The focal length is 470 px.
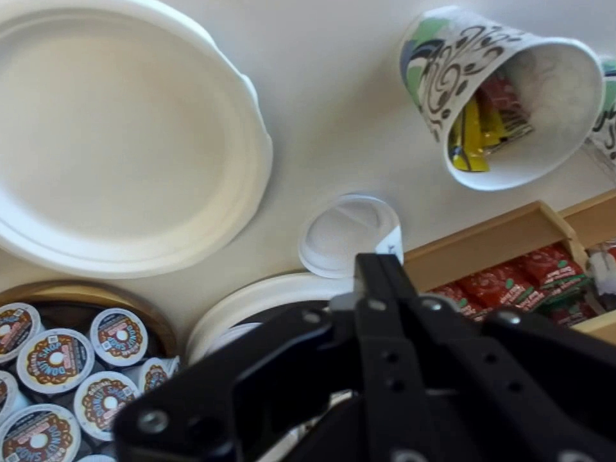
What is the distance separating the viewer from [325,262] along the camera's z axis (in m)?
0.440

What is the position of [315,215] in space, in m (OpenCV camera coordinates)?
(0.006, -0.013, 0.401)

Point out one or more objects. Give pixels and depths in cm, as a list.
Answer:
- white sachet (390,244): 43.9 cm

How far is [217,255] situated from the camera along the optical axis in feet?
1.359

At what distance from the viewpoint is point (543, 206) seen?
44.9 centimetres

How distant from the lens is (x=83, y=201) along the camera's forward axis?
348 millimetres

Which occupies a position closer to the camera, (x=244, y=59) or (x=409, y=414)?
(x=409, y=414)

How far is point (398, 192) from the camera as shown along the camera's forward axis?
0.413 meters

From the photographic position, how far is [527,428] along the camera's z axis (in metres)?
0.077

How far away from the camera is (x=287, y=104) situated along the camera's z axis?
338mm

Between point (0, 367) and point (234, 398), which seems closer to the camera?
point (234, 398)

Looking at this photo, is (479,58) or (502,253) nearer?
(479,58)

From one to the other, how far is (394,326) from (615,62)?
347 mm

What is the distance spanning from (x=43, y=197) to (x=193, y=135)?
0.398 ft

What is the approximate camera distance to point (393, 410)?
81 mm

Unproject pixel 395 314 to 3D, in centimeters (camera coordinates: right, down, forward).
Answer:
(2.3, 2.2, 12.4)

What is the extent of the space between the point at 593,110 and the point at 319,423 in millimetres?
253

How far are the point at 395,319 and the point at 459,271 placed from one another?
1.106ft
